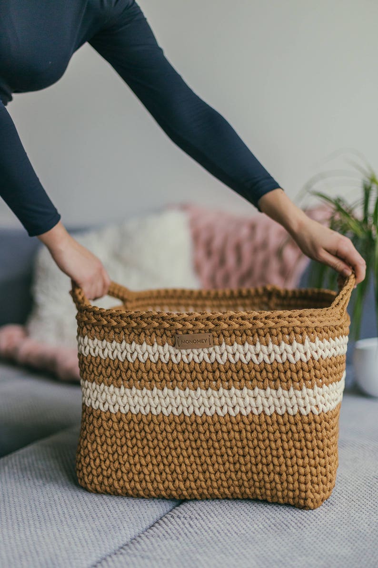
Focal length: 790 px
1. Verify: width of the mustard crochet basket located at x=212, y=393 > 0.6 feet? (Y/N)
Y
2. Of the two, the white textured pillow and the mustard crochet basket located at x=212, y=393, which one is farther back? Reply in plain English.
I'd go with the white textured pillow.
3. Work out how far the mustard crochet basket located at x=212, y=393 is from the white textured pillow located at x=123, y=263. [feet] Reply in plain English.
About 2.5 feet.
